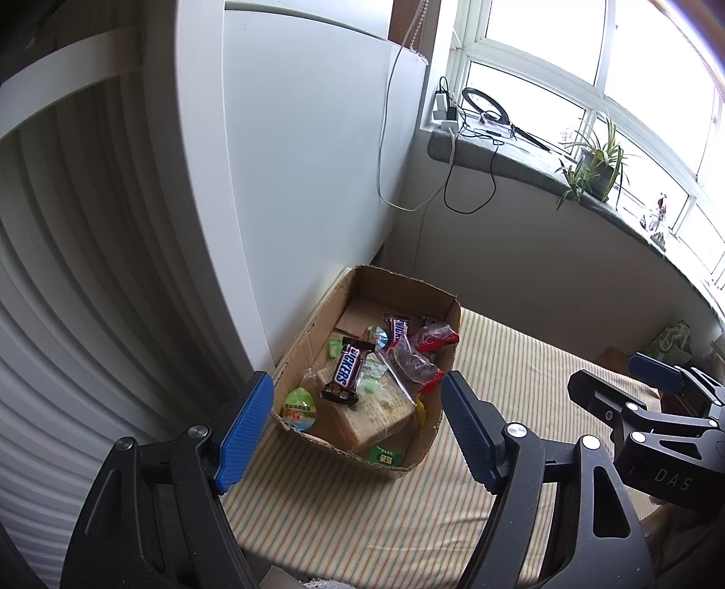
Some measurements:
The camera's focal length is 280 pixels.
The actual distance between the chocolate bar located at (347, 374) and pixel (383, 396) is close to 5 centimetres.
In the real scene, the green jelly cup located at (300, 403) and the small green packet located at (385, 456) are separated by 11 centimetres, point to point.
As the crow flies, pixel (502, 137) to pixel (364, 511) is 112 centimetres.
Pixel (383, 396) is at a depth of 30 centimetres.
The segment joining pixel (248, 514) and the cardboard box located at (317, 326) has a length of 25 centimetres.
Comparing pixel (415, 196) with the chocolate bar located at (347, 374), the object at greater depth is pixel (415, 196).
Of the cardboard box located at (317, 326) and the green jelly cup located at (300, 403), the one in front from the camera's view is the green jelly cup.
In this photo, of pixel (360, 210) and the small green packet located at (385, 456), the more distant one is pixel (360, 210).
